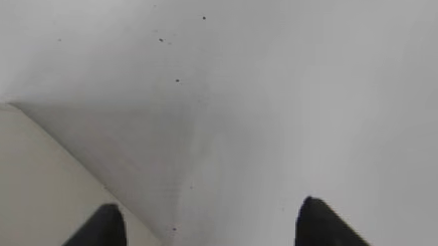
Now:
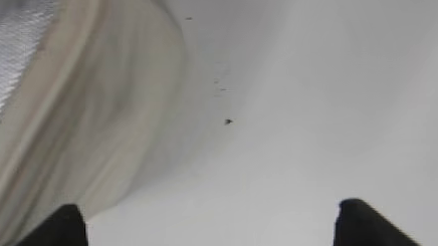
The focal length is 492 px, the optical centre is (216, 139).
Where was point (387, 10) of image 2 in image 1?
out of view
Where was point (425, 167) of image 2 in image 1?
out of view
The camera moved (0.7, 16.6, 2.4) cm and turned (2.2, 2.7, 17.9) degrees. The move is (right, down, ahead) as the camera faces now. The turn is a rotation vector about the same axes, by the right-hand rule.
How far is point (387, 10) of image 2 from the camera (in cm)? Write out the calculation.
Match in image 1: out of view, so can't triangulate
Depth ~ 28.3 cm
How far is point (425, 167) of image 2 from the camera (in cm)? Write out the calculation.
Match in image 1: out of view, so can't triangulate
Depth ~ 28.7 cm
